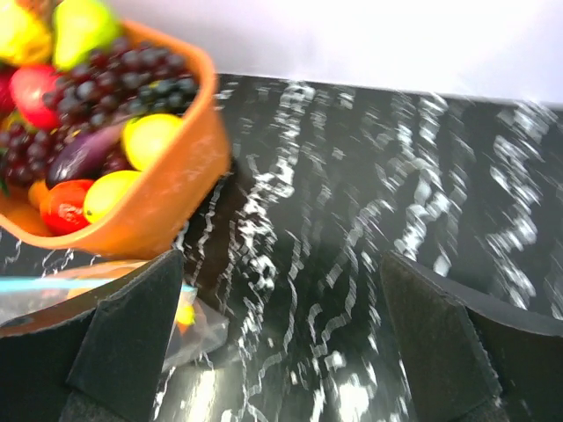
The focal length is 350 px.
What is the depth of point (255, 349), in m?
0.422
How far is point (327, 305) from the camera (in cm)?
43.3
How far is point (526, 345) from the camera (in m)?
0.061
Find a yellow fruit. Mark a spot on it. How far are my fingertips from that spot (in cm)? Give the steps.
Where the fingertips would meet: pixel (280, 259), depth ≈ 14.9 cm
Yellow fruit: pixel (108, 189), depth ≈ 35.5 cm
Forward = object depth - fingertip depth = 35.5 - 14.9 = 20.6 cm
Right of the fingertips ≈ -18.1 cm
Down from the fingertips ≈ -4.6 cm
Total distance = √(forward² + right² + down²) = √(20.6² + (-18.1)² + (-4.6)²) = 27.8 cm
